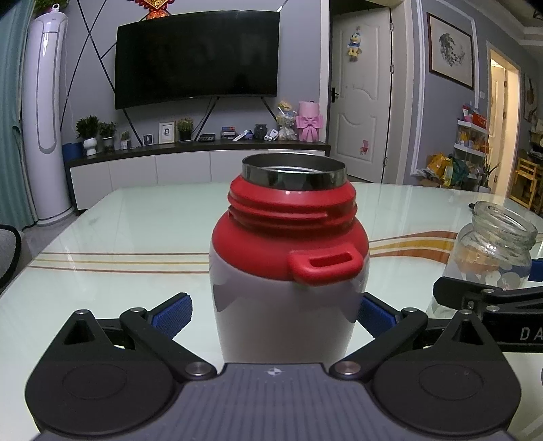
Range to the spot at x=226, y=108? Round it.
159 centimetres

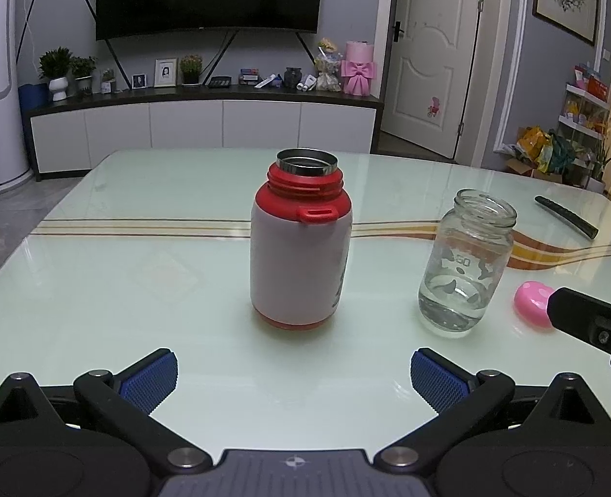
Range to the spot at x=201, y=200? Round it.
48 centimetres

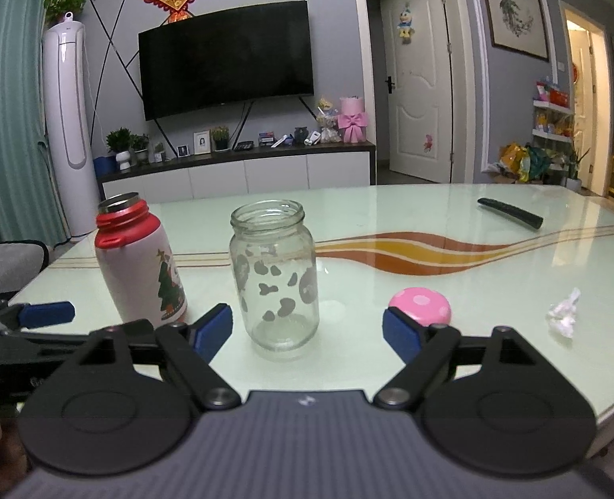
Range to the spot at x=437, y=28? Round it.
166 centimetres

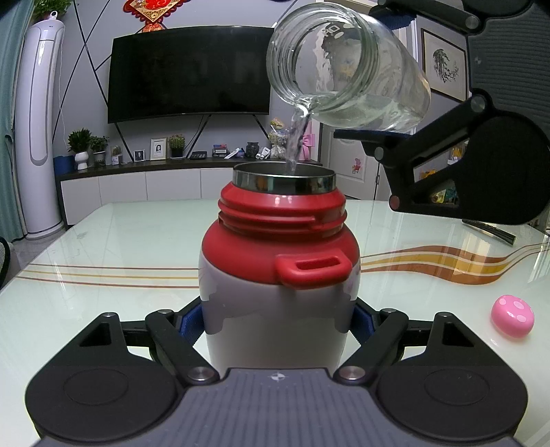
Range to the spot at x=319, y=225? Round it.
9 centimetres

